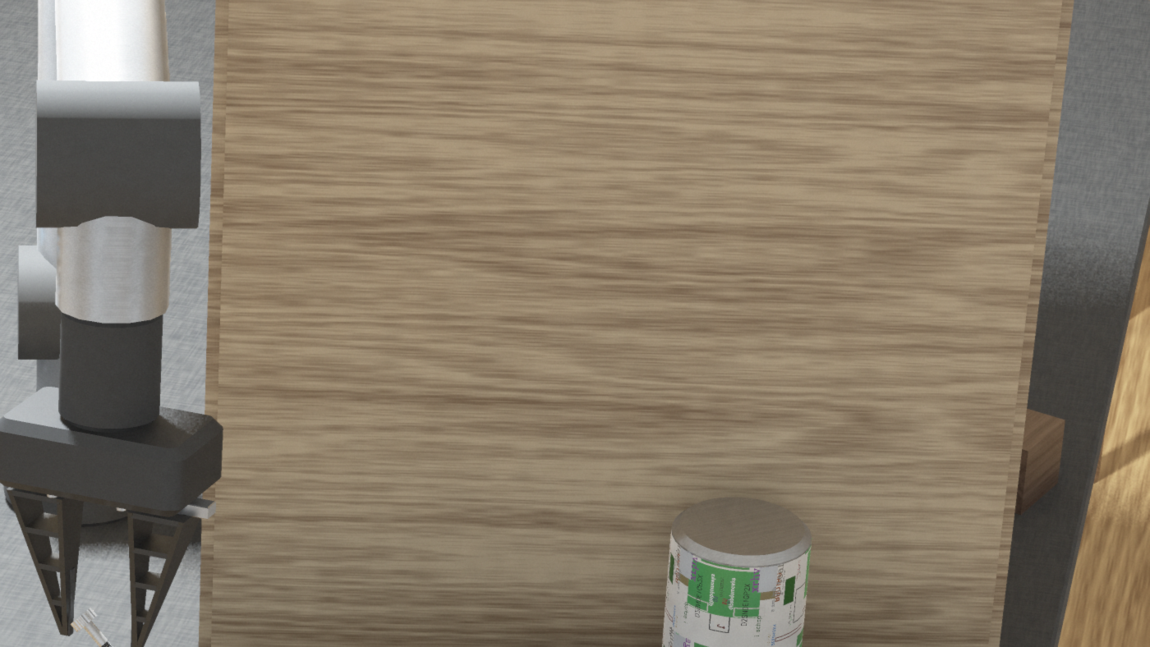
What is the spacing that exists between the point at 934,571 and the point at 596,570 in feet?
0.60

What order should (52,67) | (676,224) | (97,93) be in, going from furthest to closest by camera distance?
1. (52,67)
2. (676,224)
3. (97,93)

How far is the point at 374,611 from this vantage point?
7.665ft

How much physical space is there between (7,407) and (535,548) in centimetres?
42.5

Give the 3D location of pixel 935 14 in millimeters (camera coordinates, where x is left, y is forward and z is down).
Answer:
(-184, 2209, -158)

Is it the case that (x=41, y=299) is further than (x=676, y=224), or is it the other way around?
(x=41, y=299)

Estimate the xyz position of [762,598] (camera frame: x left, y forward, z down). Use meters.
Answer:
(-0.098, 2.255, 0.144)

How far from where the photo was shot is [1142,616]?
13.052 ft

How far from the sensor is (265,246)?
88.23 inches

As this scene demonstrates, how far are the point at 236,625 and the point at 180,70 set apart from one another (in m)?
0.85

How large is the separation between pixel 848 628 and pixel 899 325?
0.18 meters

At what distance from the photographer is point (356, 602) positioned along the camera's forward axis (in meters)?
2.33

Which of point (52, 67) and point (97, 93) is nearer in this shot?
point (97, 93)

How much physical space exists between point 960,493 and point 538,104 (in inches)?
12.75

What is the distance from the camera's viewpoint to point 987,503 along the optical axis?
2331 millimetres

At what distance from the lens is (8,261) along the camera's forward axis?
9.148 feet

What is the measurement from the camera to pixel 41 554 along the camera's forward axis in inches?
77.90

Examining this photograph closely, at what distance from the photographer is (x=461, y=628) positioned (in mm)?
2344

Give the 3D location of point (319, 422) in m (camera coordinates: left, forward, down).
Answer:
(0.135, 2.286, 0.052)

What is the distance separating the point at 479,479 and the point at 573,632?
0.11m

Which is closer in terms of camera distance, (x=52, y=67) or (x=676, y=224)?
(x=676, y=224)

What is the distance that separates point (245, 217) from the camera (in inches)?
87.93

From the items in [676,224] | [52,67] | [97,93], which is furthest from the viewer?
[52,67]
